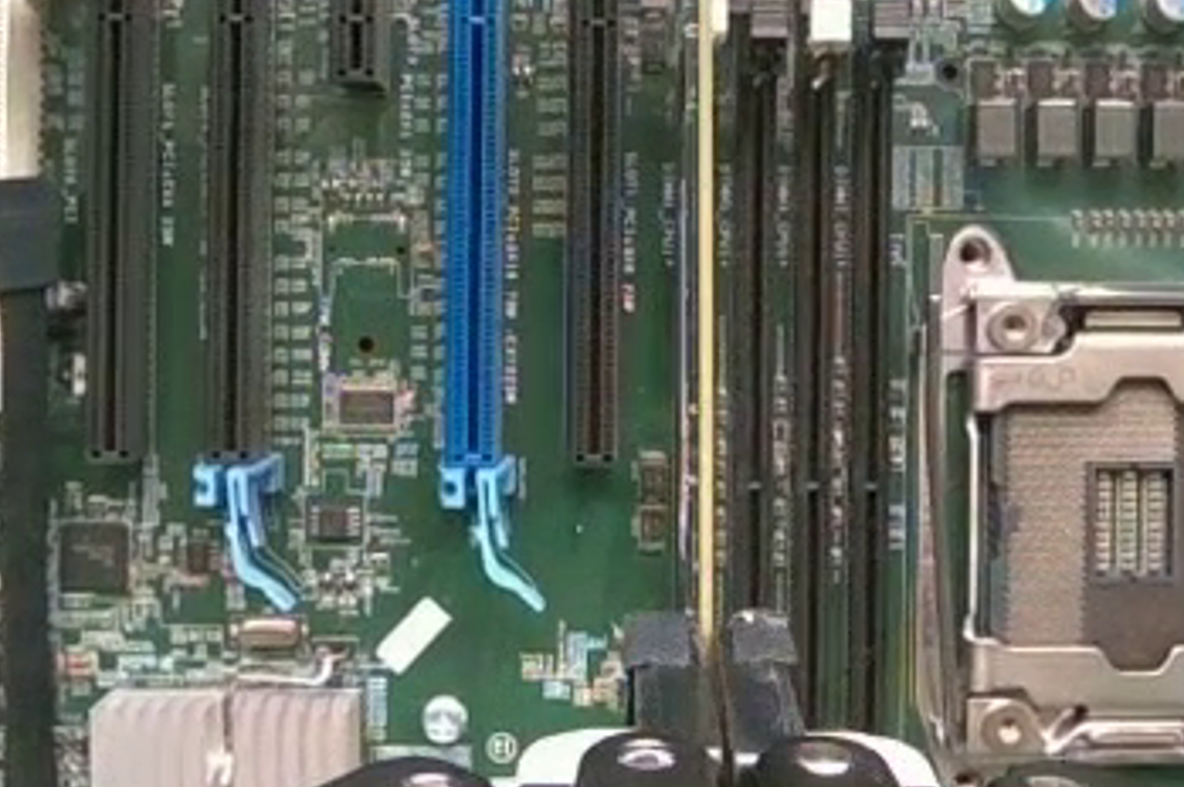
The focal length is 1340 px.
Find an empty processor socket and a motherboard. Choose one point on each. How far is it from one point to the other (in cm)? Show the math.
Empty processor socket: pixel (1144, 510), depth ≈ 23.7 cm
Motherboard: pixel (361, 300), depth ≈ 23.6 cm
Difference across the image ≈ 14.4 cm
Depth difference = 23.7 - 23.6 = 0.1 cm
Distance = √(difference across the image² + depth difference²) = √(14.4² + 0.1²) = 14.4 cm
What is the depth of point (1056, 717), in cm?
23.5
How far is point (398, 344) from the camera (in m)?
0.236
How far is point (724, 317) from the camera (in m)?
0.235
